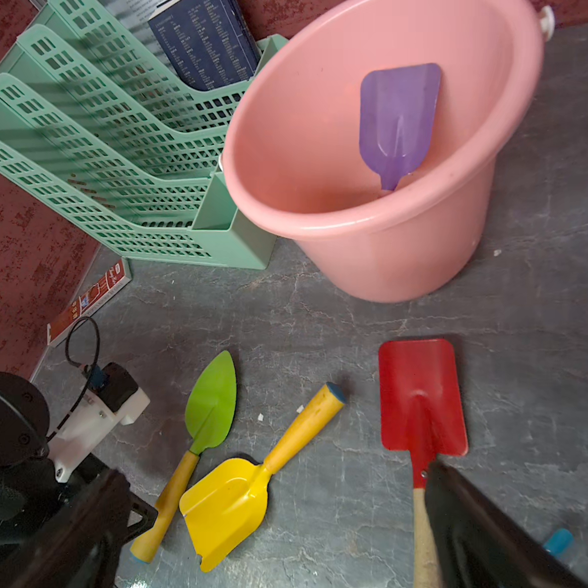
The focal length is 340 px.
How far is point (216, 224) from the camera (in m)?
0.455
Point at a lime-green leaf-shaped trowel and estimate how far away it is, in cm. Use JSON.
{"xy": [210, 410], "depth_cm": 40.8}
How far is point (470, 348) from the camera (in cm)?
30.6
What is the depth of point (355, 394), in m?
0.338
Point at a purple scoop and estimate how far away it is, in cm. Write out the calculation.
Pixel: (398, 93)
Edge pixels: (359, 124), (432, 128)
Span in pixels = sqrt((432 - 359)^2 + (128 - 124)^2) = 73 px
Real span ≈ 6.7 cm
Distance = focal length * real span / span in pixels = 340 * 6.7 / 73 = 31.2 cm
